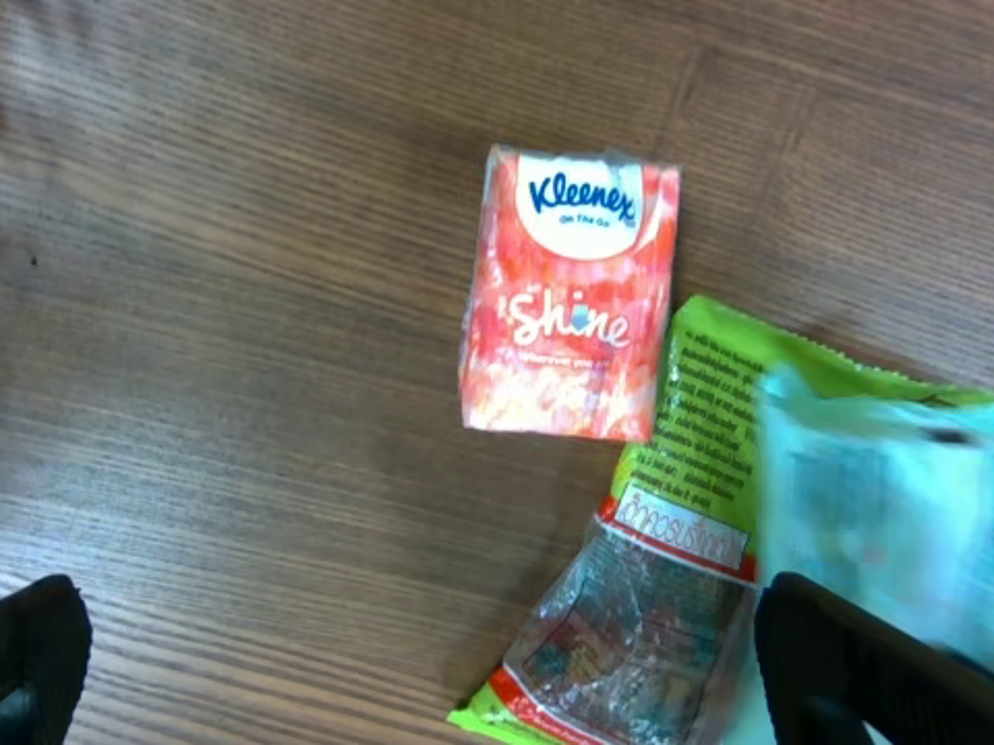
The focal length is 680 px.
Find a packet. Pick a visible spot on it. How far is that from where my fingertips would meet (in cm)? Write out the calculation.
Where the fingertips would meet: pixel (418, 612), depth ~ 9.5 cm
Packet: pixel (578, 216), depth ~ 17.0 cm
Forward = object depth - fingertip depth = 17.0 - 9.5 = 7.5 cm
Right of the fingertips ~ 4.0 cm
Down from the fingertips ~ -7.4 cm
Straight-line distance = sqrt(forward**2 + right**2 + down**2) = sqrt(7.5**2 + 4.0**2 + (-7.4)**2) = 11.3 cm
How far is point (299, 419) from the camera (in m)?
0.21
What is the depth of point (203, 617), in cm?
23.0
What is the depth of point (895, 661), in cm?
6.8
